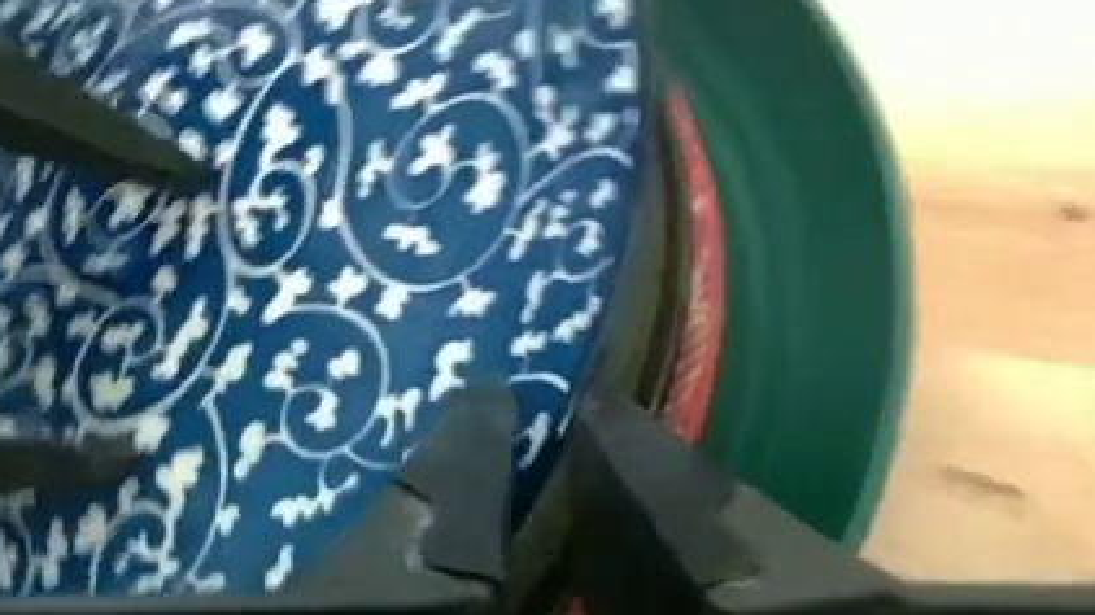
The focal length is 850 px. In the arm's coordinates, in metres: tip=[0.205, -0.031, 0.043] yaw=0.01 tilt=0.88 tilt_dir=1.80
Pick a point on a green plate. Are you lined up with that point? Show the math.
Green plate: pixel (816, 351)
Spot straight below the gripper: (619, 507)
Gap right in the image ≈ 0.036 m
Gap up in the image ≈ 0.017 m
Image right, in the arm's axes = (cos(yaw), sin(yaw)) = (cos(0.01), sin(0.01)) = (1.000, 0.010)
Image up, in the arm's axes = (-sin(yaw), cos(yaw)) = (-0.010, 1.000)
Move = gap right · image right + gap up · image up = 0.036 · (1.000, 0.010) + 0.017 · (-0.010, 1.000) = (0.036, 0.017) m
New position = tip + move = (0.205, -0.031) + (0.036, 0.017) = (0.241, -0.014) m
Distance to move = √(0.036² + 0.017²) = 0.040 m
Lined up (within 0.02 m)? 0.040 ≥ 0.02, so no
